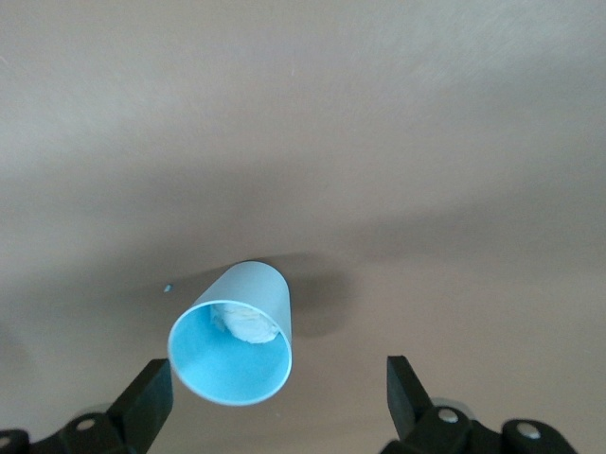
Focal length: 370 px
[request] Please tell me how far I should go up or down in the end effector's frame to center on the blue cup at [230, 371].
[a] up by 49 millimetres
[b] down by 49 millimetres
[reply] b
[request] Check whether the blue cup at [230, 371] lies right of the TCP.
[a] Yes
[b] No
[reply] b
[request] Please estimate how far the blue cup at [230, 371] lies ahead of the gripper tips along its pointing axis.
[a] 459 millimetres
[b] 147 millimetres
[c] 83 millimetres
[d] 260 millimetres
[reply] c
